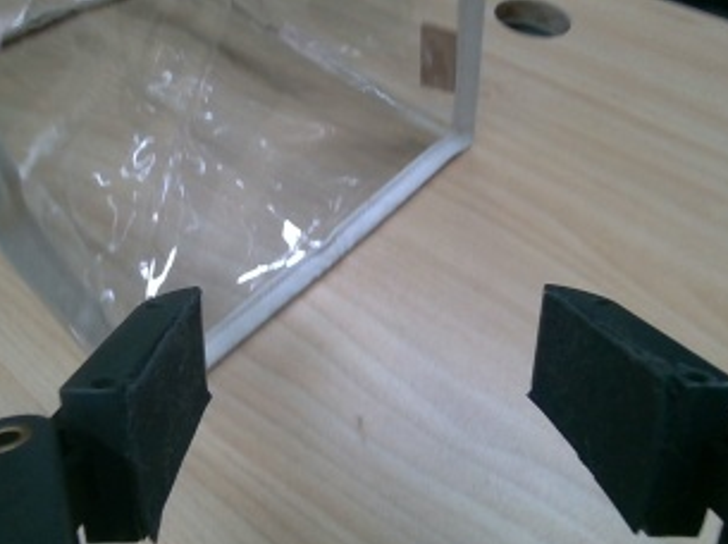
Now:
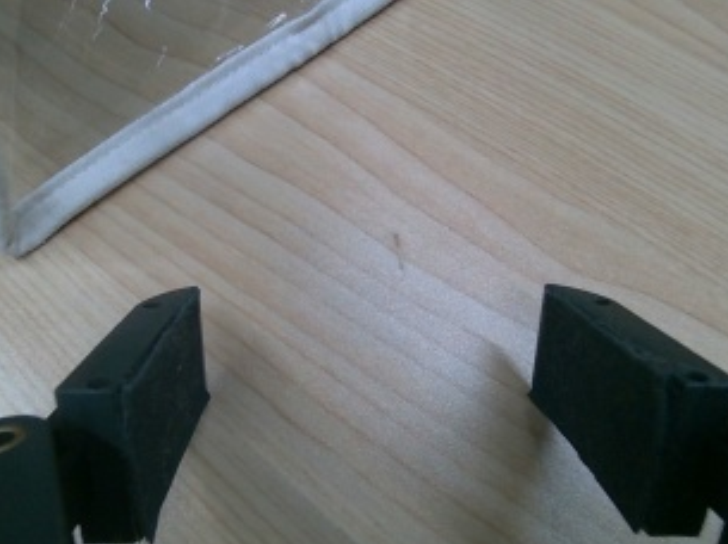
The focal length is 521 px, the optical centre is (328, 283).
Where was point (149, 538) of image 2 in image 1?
on the gripper
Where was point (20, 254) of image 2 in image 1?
hidden
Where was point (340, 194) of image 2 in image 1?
[332, 394]
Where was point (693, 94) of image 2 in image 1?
hidden
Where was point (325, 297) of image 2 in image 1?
[324, 475]
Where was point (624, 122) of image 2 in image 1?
[531, 330]
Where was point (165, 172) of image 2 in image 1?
hidden
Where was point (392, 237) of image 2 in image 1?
[369, 427]
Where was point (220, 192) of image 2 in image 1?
[249, 394]
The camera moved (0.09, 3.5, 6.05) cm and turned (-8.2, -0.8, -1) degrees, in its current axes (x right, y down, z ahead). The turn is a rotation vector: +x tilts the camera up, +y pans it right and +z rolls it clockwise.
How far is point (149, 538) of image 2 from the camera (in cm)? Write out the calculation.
Same point in image 1: it moves with the camera, so can't triangulate
Depth by eye ≈ 6.6 cm
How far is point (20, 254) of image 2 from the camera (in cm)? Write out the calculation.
Same point in image 1: hidden, so can't triangulate
Depth by eye ≈ 11.9 cm
